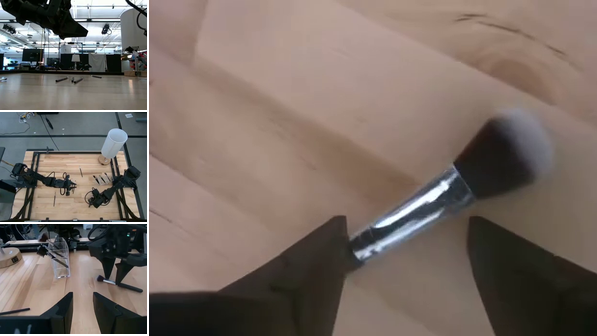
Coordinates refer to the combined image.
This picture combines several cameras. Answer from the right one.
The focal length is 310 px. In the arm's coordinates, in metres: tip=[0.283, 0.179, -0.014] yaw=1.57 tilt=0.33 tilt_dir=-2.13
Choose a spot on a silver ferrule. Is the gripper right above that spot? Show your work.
Silver ferrule: pixel (412, 213)
Where the gripper would land: (411, 228)
Gap right in the image ≈ 0.001 m
Gap up in the image ≈ 0.007 m
Image right, in the arm's axes = (cos(yaw), sin(yaw)) = (cos(1.57), sin(1.57)) = (0.001, 1.000)
Image up, in the arm's axes = (-sin(yaw), cos(yaw)) = (-1.000, 0.001)
Move = gap right · image right + gap up · image up = 0.001 · (0.001, 1.000) + 0.007 · (-1.000, 0.001) = (-0.007, 0.001) m
Target = tip + move = (0.283, 0.179) + (-0.007, 0.001) = (0.276, 0.180) m
Distance to move = √((-0.007)² + 0.001²) = 0.007 m
Lined up (within 0.02 m)? 0.007 < 0.02, so yes
